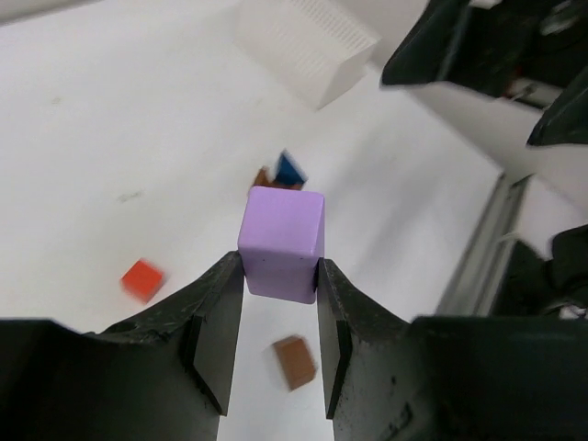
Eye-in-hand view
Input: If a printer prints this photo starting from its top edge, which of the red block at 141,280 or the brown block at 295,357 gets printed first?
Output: the red block
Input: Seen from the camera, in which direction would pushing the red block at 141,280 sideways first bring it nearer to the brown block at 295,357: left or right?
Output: right
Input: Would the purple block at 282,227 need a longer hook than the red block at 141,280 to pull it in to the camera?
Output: no
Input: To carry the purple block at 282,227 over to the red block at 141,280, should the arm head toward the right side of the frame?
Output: no
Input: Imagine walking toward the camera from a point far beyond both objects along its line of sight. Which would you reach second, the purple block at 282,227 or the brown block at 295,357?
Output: the purple block
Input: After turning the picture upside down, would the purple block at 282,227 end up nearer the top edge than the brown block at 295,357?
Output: no
